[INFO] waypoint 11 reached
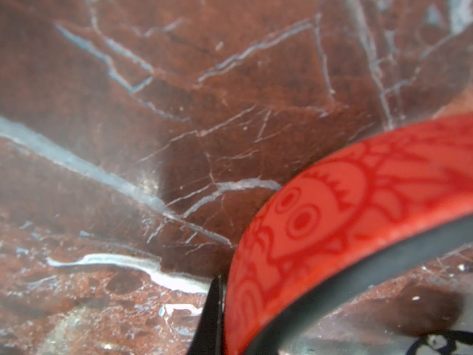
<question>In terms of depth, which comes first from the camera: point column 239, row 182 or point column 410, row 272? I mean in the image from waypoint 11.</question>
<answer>The nearer one is point column 239, row 182.</answer>
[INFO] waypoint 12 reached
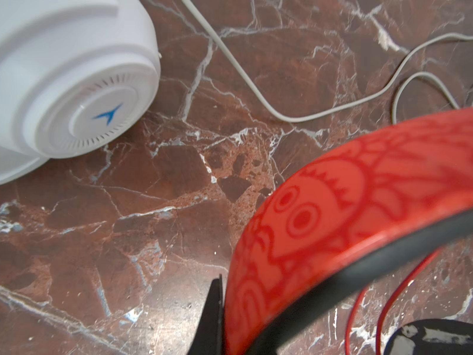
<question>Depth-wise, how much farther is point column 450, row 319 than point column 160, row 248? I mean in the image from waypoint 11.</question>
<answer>I'd say 0.043m.</answer>
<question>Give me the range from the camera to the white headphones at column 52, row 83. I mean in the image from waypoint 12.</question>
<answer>Roughly 0.070m from the viewpoint.</answer>
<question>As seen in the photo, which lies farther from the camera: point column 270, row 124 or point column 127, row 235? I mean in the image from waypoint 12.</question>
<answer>Point column 270, row 124, I'd say.</answer>
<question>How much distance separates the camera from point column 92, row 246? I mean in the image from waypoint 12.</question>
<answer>Roughly 0.147m from the viewpoint.</answer>
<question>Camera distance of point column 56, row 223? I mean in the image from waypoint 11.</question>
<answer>About 0.074m from the camera.</answer>
